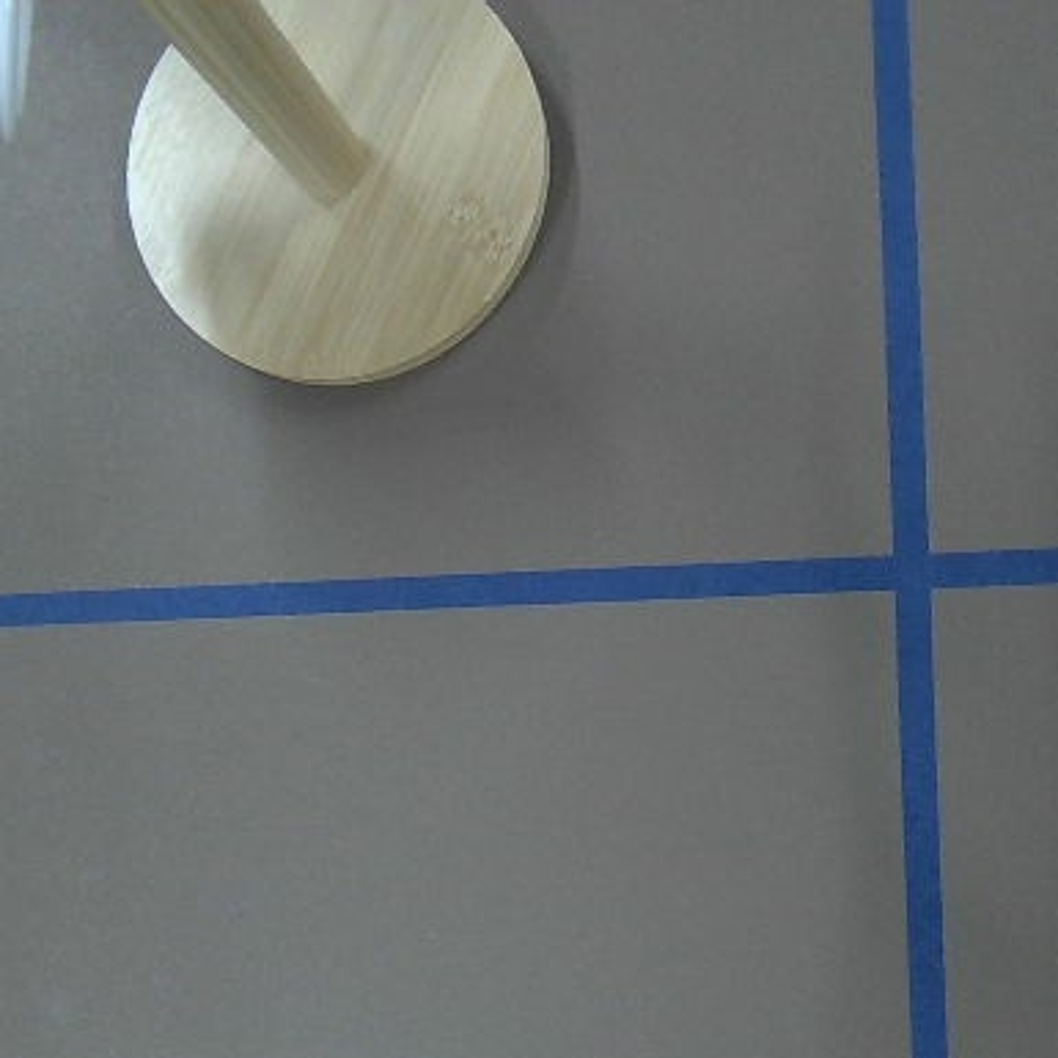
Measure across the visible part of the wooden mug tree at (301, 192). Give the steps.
Physical size: about 12.5 cm
Endpoints: (130, 192), (545, 192)
Size in the image = 545 - 130 = 415 px
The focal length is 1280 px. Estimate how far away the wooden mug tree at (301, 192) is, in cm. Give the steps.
Depth = focal length * physical size / size in the image = 1280 * 12.5 / 415 = 38.6 cm
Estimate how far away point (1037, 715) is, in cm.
35.8
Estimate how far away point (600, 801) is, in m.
0.374
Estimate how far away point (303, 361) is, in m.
0.373
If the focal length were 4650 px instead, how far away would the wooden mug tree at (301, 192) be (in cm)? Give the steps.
Depth = focal length * physical size / size in the image = 4650 * 12.5 / 415 = 140.1 cm
